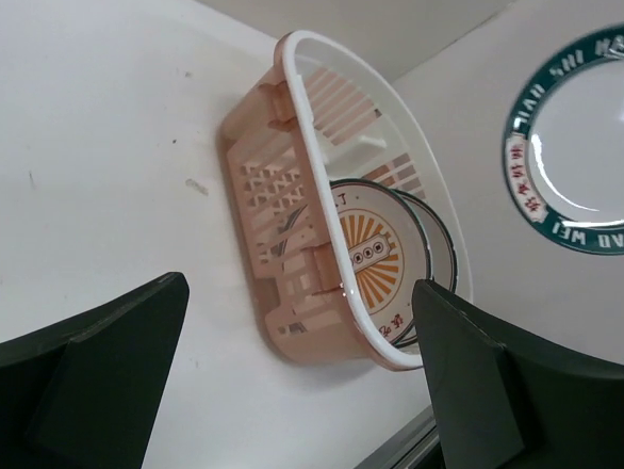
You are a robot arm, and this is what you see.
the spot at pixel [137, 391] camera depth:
11.2 centimeters
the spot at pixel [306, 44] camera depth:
49.3 centimeters
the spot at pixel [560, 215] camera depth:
80.6 centimeters
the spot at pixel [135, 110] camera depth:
47.5 centimeters
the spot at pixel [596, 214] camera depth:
76.9 centimeters
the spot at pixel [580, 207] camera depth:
78.4 centimeters
